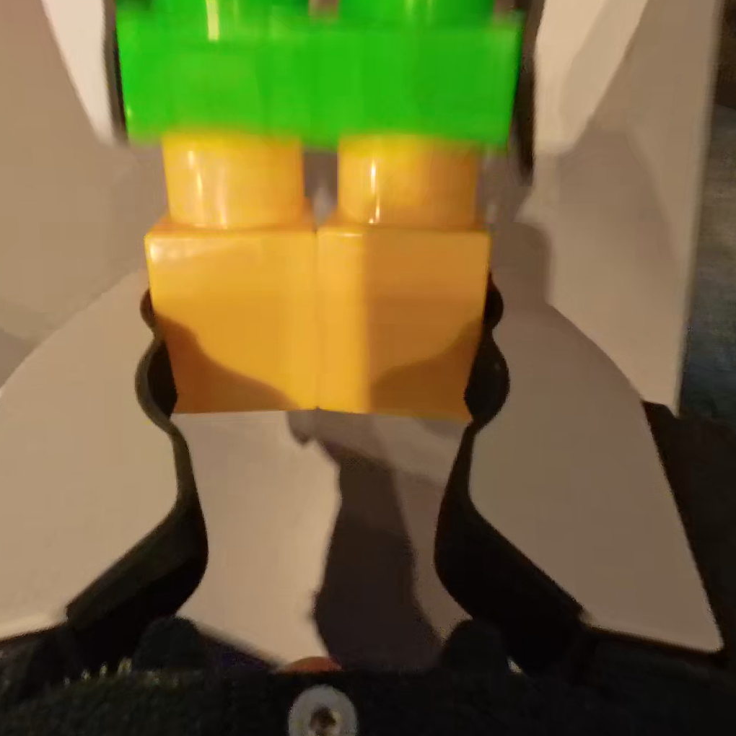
### What's the range from the camera to the yellow block at (306, 325)?
11.1 centimetres.

### How far is it from the yellow block at (306, 325) over to the green two-stud block at (317, 70)?
4.5 centimetres.

### Estimate depth: the spot at (398, 638).
23.9 centimetres.

### I'd like the distance from the camera to the green two-stud block at (317, 70).
8.8 centimetres.

### Straight-line distance, the spot at (454, 34) to the spot at (363, 638)?
22.1 centimetres.

### In this picture, how far from the camera is the spot at (454, 34)?
8.6 centimetres.

